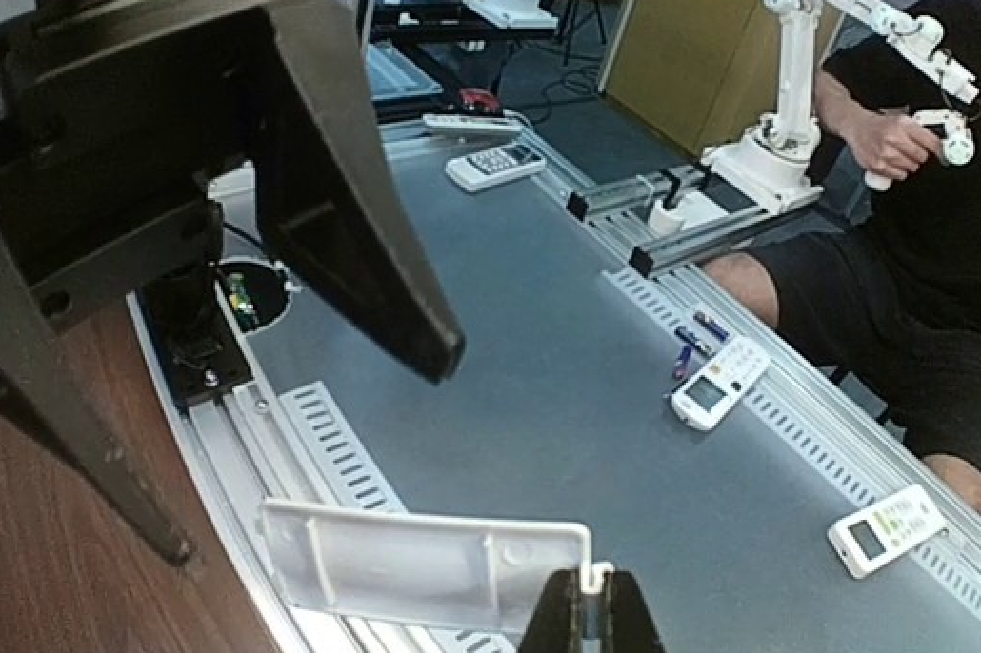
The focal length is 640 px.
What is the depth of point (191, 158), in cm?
12.5
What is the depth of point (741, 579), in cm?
44.8
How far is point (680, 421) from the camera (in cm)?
56.3
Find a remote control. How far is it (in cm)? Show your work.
Pixel: (734, 370)
Edge pixels: (703, 365), (738, 400)
Size in the image = √((738 − 703)² + (400 − 365)²) = 49 px
Real size ≈ 4.7 cm
Distance = focal length × real size ÷ size in the image = 640 × 4.7 ÷ 49 = 61.4 cm
